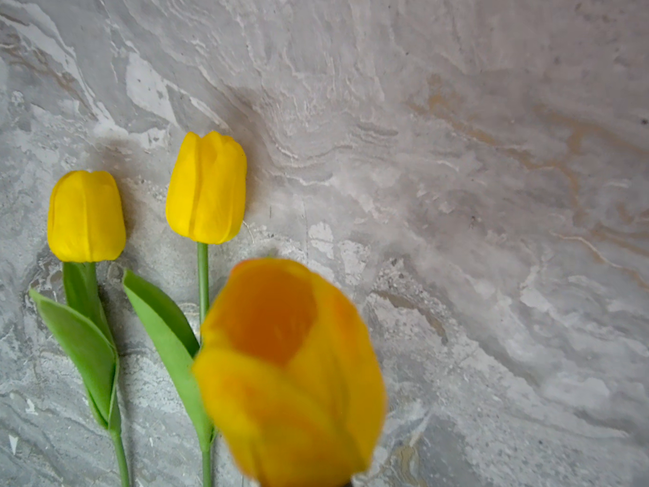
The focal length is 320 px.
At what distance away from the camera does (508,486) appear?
0.157 metres

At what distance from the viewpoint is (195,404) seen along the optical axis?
6.68 inches

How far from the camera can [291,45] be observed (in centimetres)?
13.3

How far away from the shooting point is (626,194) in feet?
0.399

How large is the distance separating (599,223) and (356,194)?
0.304 feet

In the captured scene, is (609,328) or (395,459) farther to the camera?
(395,459)

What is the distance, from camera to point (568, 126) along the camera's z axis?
0.120m

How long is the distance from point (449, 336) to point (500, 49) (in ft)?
0.360

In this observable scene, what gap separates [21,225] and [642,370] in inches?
12.99

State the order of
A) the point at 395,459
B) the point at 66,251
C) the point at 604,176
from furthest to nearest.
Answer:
1. the point at 395,459
2. the point at 66,251
3. the point at 604,176

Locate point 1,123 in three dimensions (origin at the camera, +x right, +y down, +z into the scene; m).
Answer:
(-0.191, -0.066, 0.175)

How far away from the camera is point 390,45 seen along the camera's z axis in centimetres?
12.6

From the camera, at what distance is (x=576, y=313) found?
134mm

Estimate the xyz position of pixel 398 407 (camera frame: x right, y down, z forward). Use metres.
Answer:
(0.036, 0.076, 0.160)

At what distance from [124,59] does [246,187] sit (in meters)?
0.085

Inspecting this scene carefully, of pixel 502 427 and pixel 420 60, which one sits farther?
pixel 502 427

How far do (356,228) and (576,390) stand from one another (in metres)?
0.113

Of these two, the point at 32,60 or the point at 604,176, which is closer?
the point at 604,176

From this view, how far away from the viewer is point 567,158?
0.123 metres

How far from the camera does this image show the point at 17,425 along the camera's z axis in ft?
0.777

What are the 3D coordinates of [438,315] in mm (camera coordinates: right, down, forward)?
(51, 31, 146)

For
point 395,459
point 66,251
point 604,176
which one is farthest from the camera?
point 395,459

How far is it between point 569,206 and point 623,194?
0.017 meters
